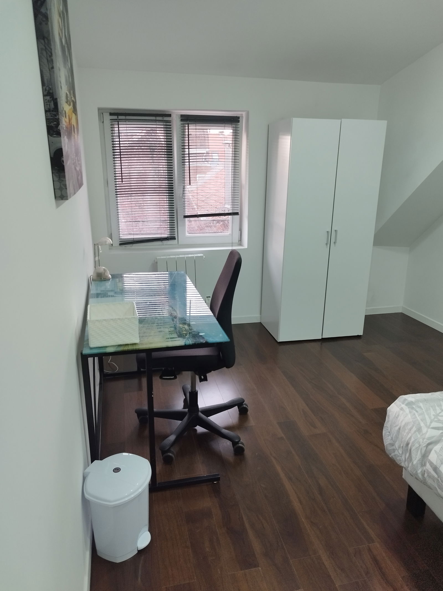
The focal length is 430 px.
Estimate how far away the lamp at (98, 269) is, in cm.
271.8
